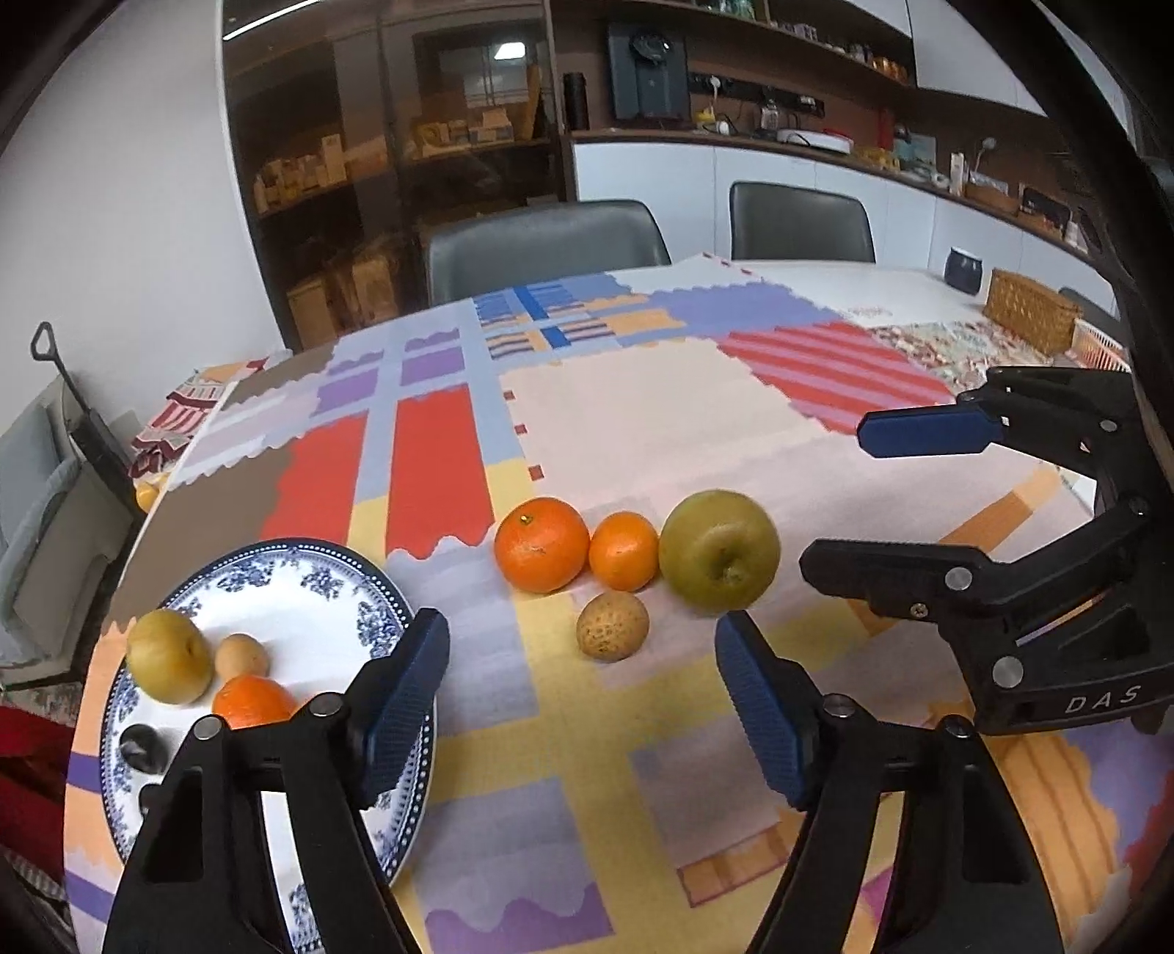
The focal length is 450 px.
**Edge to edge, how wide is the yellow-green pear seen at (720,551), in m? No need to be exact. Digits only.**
0.05

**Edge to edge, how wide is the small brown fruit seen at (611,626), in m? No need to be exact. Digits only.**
0.03

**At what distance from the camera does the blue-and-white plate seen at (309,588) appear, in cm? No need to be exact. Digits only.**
19

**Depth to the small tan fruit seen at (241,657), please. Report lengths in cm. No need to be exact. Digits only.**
15

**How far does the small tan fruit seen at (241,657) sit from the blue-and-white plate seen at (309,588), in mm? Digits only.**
55

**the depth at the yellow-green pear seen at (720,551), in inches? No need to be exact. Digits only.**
6

